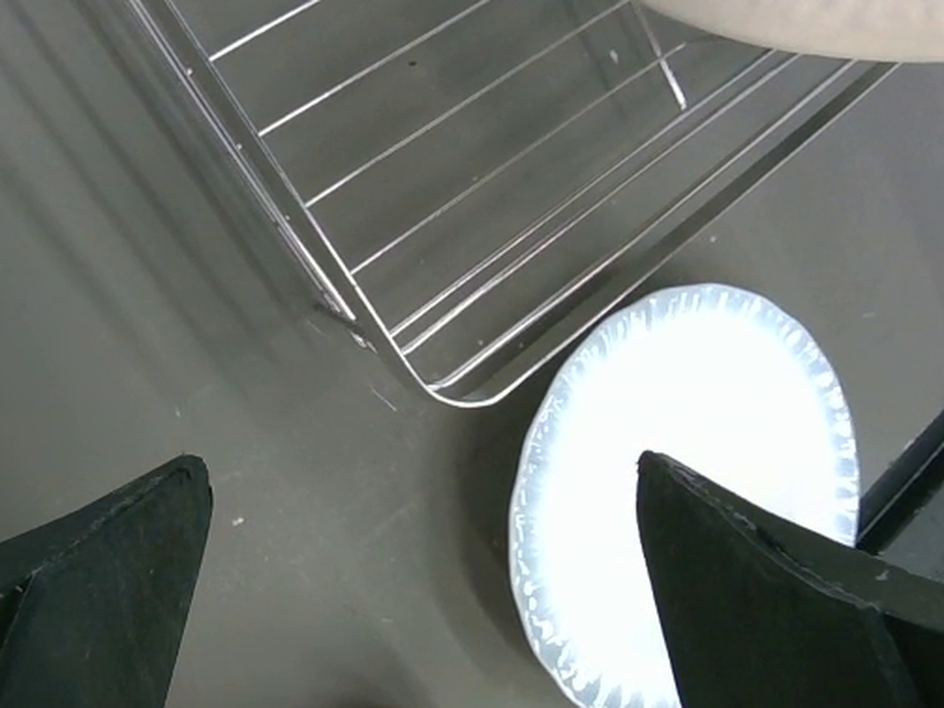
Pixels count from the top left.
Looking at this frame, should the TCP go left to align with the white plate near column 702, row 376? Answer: nope
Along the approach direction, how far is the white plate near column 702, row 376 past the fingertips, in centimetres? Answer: About 15.4 cm along the axis.
